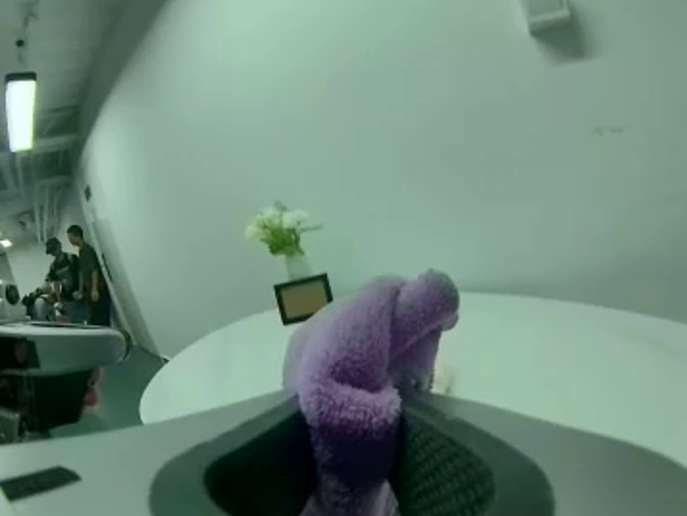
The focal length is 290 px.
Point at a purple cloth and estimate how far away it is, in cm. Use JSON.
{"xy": [370, 343], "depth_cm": 8.9}
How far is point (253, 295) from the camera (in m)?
1.152
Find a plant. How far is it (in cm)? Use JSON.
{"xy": [276, 226], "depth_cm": 69.5}
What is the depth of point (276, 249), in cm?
70.9
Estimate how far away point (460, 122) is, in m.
0.604
